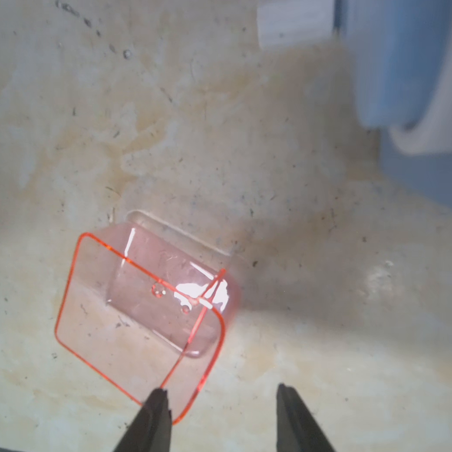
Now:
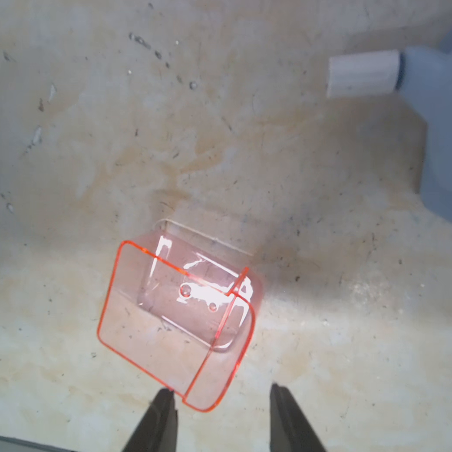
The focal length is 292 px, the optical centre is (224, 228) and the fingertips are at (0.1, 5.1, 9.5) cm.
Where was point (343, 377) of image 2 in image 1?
[311, 370]
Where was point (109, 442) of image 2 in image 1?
[79, 446]
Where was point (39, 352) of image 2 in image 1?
[0, 354]
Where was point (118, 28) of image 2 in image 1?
out of view
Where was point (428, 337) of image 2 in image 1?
[400, 323]
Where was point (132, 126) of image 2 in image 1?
[69, 104]
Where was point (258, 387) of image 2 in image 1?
[223, 384]
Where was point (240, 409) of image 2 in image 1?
[207, 408]
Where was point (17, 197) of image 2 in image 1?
out of view
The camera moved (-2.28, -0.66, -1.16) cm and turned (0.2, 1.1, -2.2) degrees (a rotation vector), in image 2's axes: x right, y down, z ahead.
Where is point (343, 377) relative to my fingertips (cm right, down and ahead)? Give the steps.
Same point in image 1: (311, 370)
Lens distortion: small
Without the rotation = (311, 370) rotated by (-0.2, -1.1, 2.2) degrees = (300, 374)
Shift in x = 300 - 343 = -43 px
Pixels from centre = 300 - 224 = 76 px
Depth = (focal length · move right - pixels from centre · move ahead) / shift = (292 · (-2.28) - 76 · (-1.16)) / (-43) = (-665.76 - (-88.16)) / (-43) = -577.6 / (-43) = 13.4 cm
Right of the camera ≈ 5.4 cm
Down from the camera ≈ 6.4 cm
Offset = (right, down, depth) - fingertips = (5.4, 6.4, 13.4) - (0.1, 5.1, 9.5) = (5.3, 1.3, 3.9) cm
Would closing now pinch that exact spot? no
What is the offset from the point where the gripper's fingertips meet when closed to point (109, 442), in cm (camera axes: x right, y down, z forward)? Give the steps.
Same point in image 1: (79, 446)
Lens distortion: small
Without the rotation = (79, 446) rotated by (-0.2, -1.1, 2.2) degrees = (63, 444)
Shift in x = 63 - 109 = -46 px
Pixels from centre = 63 - 224 = -161 px
Depth = (focal length · move right - pixels from centre · move ahead) / shift = (292 · (-2.28) - (-161) · (-1.16)) / (-46) = (-665.76 - 186.76) / (-46) = -852.52 / (-46) = 18.5 cm
Right of the camera ≈ -7.3 cm
Down from the camera ≈ 12.6 cm
Offset = (right, down, depth) - fingertips = (-7.3, 12.6, 18.5) - (0.1, 5.1, 9.5) = (-7.4, 7.5, 9.0) cm
Would closing now pinch that exact spot? no
